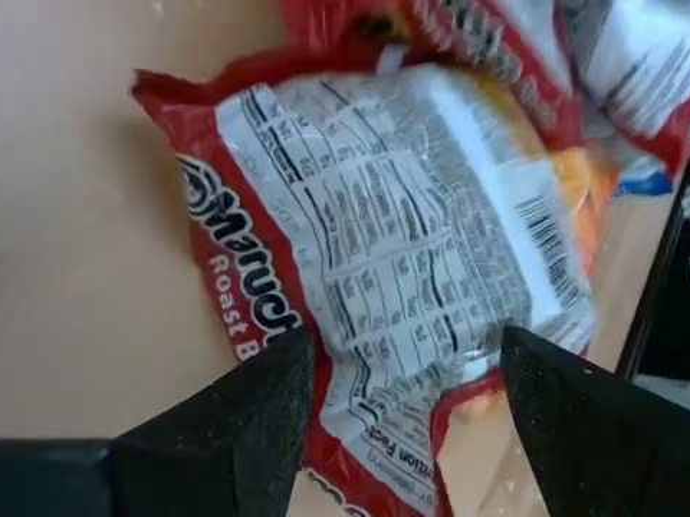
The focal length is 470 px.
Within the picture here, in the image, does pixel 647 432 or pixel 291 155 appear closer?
pixel 647 432

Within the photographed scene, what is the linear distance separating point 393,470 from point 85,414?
67 mm

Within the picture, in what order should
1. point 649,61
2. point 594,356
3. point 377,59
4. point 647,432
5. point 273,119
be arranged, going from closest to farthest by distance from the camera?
point 647,432
point 273,119
point 377,59
point 649,61
point 594,356

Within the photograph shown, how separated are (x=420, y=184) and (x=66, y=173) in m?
0.075

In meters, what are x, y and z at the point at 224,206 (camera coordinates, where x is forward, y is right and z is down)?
(0.101, -0.026, -0.011)

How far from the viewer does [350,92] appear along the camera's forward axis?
10.6 cm

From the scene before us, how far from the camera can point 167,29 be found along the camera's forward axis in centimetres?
11.2

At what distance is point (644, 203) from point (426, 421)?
14.33 inches

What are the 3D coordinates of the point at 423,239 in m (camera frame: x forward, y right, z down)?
(0.099, 0.017, -0.004)

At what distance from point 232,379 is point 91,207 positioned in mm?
53

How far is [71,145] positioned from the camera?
0.324 feet

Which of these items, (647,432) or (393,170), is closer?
(647,432)

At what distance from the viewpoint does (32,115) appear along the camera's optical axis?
0.309ft

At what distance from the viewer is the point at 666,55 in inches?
7.45

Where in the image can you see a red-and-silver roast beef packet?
[388, 244]

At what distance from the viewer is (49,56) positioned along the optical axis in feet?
0.316

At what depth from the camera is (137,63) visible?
0.108 metres

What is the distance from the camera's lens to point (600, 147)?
0.687 feet
